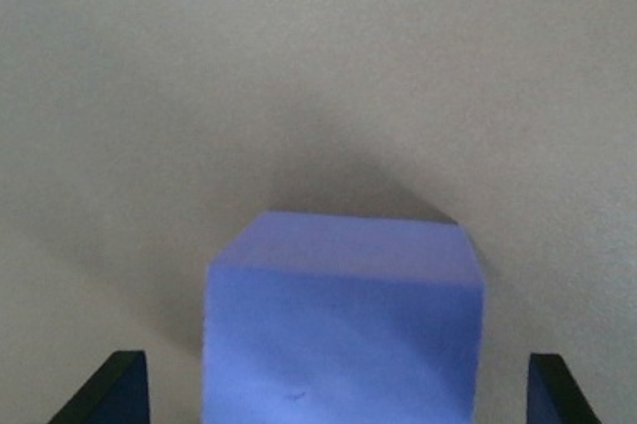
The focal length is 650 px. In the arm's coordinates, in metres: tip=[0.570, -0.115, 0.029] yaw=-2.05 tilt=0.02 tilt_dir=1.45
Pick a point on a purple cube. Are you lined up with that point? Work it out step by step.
Purple cube: at (341, 398)
Spot straight below the gripper: (337, 390)
Gap right in the image ≈ 0.003 m
Gap up in the image ≈ 0.010 m
Image right, in the arm's axes = (cos(yaw), sin(yaw)) = (cos(-2.05), sin(-2.05)) = (-0.461, -0.887)
Image up, in the arm's axes = (-sin(yaw), cos(yaw)) = (0.887, -0.461)
Move = gap right × image right + gap up × image up = 0.003 × (-0.461, -0.887) + 0.010 × (0.887, -0.461) = (0.007, -0.007) m
Goal = tip + move = (0.570, -0.115) + (0.007, -0.007) = (0.577, -0.122) m
Distance to move = √(0.007² + (-0.007)²) = 0.010 m
Lined up (within 0.02 m)? 0.010 < 0.02, so yes
